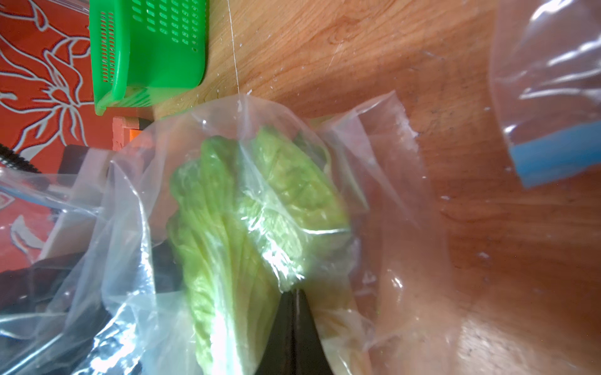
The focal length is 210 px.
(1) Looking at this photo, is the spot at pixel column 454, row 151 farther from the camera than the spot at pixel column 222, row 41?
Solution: No
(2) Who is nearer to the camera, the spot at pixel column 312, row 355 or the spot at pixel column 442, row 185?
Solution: spot at pixel column 312, row 355
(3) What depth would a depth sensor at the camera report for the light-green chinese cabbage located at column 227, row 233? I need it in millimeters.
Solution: 102
